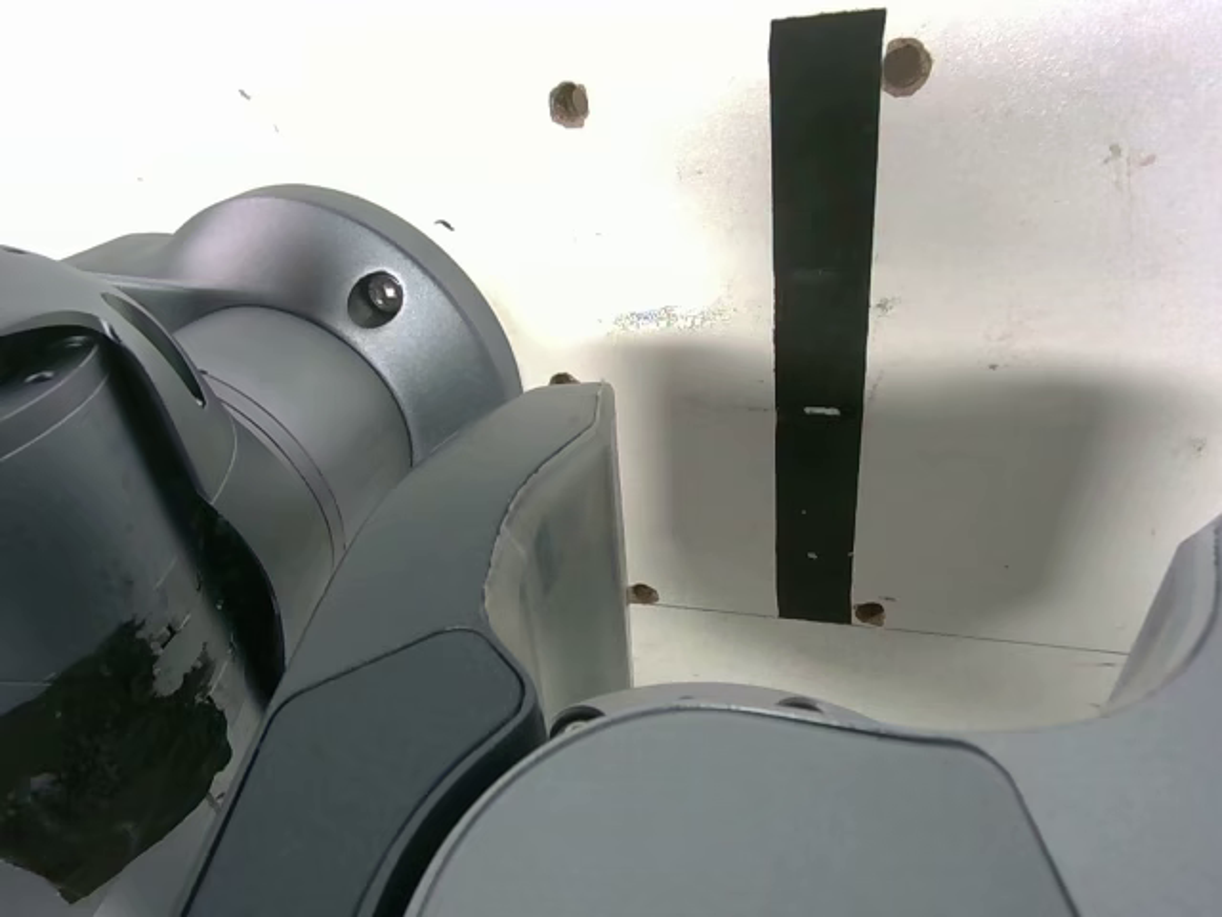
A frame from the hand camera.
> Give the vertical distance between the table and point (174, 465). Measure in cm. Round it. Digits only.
8
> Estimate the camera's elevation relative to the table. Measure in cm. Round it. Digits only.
16
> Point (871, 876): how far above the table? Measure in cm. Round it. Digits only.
13
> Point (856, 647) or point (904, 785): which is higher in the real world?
point (904, 785)
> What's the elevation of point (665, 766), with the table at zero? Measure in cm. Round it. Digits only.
13
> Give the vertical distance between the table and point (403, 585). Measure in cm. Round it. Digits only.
11
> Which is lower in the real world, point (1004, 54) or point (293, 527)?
point (1004, 54)
